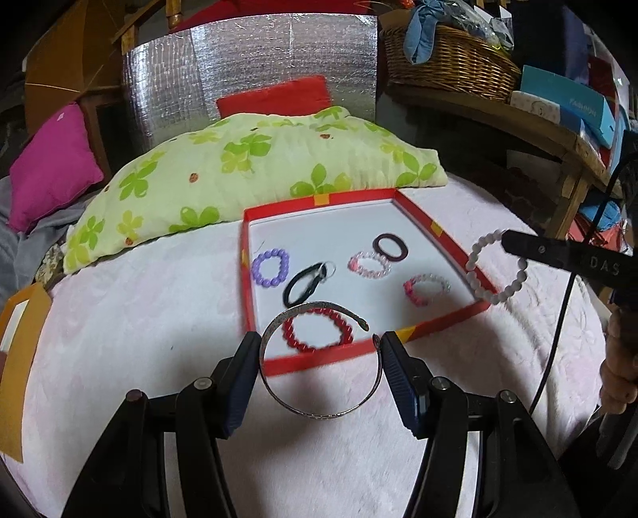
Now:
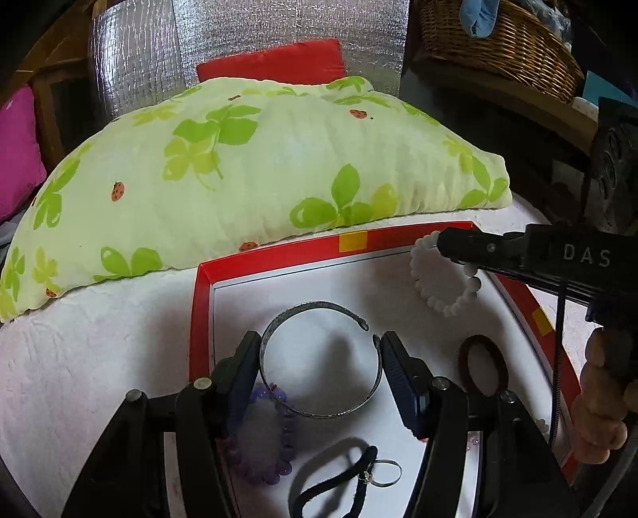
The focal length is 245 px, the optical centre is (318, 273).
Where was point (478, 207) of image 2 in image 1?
[416, 186]
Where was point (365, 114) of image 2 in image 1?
[329, 136]
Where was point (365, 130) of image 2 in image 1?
[329, 145]
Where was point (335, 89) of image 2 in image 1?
[320, 118]
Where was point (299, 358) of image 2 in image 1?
[292, 242]
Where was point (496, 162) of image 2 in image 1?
[428, 154]
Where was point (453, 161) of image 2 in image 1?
[387, 156]
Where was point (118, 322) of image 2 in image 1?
[189, 246]
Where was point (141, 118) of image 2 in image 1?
[196, 139]
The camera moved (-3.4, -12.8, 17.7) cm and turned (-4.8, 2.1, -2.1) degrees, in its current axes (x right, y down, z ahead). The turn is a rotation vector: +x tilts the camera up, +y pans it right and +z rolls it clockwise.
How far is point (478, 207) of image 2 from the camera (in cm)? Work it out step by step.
Same point in image 1: (416, 186)
Lens distortion: too large to triangulate
Depth by eye ≈ 29.6 cm
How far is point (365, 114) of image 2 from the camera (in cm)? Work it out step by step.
Same point in image 1: (329, 136)
Lens distortion: too large to triangulate
Depth by eye ≈ 21.6 cm
